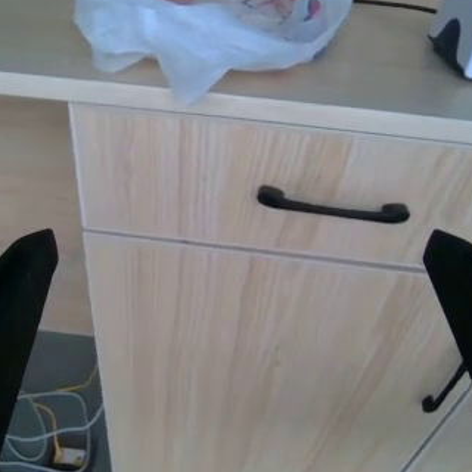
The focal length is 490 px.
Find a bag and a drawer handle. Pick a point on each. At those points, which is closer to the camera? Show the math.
Bag: at (233, 28), depth ≈ 36.4 cm
Drawer handle: at (394, 211), depth ≈ 43.2 cm
Comparison: 36.4 < 43.2
Closer to the camera: bag
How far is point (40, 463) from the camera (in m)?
1.124
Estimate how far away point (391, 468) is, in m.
0.748
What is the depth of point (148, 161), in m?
0.430
